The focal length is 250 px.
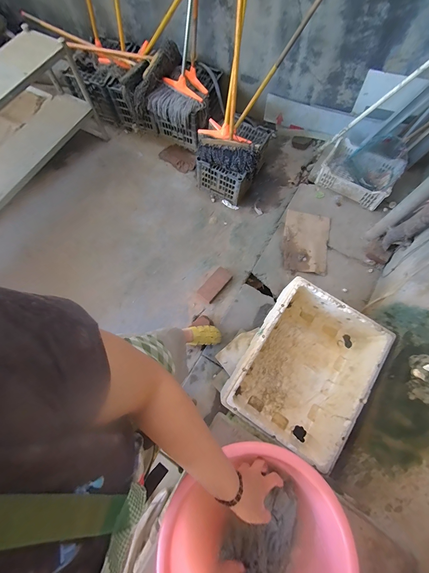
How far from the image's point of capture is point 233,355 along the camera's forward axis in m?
1.232

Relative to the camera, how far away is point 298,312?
4.115ft

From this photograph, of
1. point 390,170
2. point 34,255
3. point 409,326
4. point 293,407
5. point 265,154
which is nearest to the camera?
point 409,326

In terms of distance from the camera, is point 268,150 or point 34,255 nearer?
point 34,255

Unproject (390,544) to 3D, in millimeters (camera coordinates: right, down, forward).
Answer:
(378, 554, 535)

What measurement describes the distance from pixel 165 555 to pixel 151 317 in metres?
1.182

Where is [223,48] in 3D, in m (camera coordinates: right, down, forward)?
(0.064, -1.743, 1.830)

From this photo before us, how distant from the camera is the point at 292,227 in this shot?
66.54 inches

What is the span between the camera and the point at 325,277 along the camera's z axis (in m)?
1.571

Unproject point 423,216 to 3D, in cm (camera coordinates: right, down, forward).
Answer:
(103.2, -34.8, 123.2)

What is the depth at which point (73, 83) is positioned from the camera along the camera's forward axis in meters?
1.980

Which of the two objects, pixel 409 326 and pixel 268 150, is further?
pixel 268 150

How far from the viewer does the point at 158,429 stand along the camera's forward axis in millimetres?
348

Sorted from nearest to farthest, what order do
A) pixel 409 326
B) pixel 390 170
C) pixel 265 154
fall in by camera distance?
pixel 409 326
pixel 390 170
pixel 265 154

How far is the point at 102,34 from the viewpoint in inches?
79.03

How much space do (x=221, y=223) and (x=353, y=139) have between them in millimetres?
1173

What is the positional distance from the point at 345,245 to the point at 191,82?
159.2 centimetres

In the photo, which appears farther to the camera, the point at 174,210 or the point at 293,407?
the point at 174,210

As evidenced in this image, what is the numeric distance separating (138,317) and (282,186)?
4.754ft

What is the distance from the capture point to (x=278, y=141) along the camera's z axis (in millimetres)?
2063

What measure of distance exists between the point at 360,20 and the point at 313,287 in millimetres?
1578

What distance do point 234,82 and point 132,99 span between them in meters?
0.806

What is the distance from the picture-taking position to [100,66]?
6.107 ft
